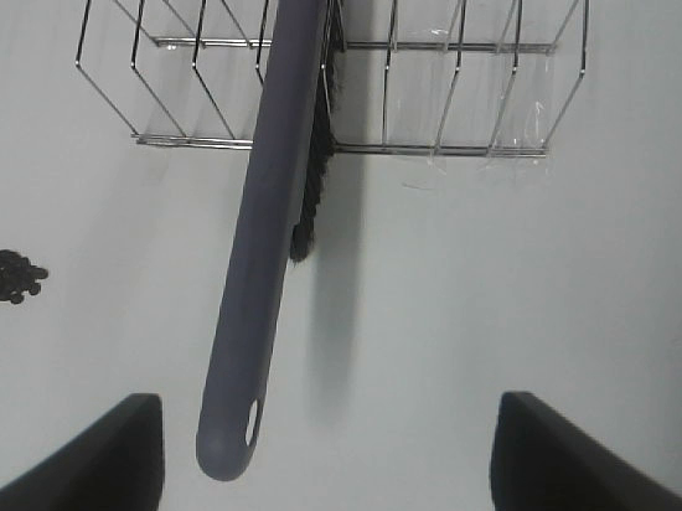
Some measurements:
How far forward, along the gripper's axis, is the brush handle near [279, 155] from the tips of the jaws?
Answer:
about 23.0 centimetres
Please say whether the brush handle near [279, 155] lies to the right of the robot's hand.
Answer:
nope
